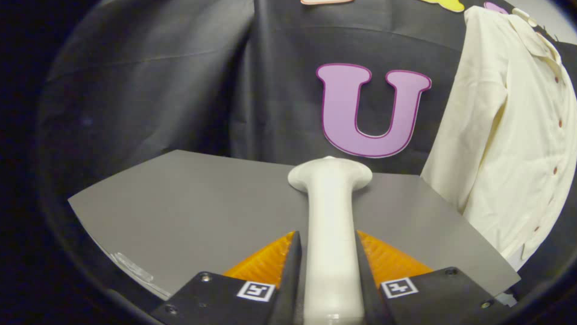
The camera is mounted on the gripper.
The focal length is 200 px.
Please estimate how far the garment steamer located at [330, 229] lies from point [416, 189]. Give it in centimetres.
18.6 centimetres
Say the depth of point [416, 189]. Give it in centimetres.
24.1 centimetres
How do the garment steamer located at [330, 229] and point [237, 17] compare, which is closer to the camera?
The garment steamer located at [330, 229]
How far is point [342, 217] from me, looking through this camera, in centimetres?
14.8 centimetres
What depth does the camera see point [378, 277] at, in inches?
2.9 inches
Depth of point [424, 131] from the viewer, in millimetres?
467 millimetres
